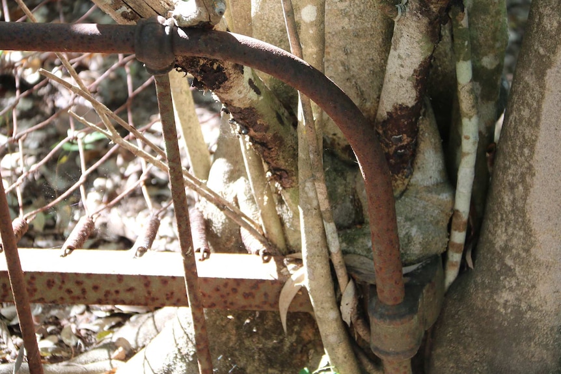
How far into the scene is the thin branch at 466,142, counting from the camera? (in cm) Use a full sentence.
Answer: The photo places the thin branch at 466,142 at a depth of 94.6 cm.
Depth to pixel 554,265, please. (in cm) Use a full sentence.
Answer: In this image, the depth of pixel 554,265 is roughly 91.3 cm.
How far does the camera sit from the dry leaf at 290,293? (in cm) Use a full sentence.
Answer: From where the picture was taken, the dry leaf at 290,293 is about 97.8 cm away.
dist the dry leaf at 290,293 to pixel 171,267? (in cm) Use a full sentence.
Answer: Taking depth into account, the dry leaf at 290,293 and pixel 171,267 are 12.6 cm apart.
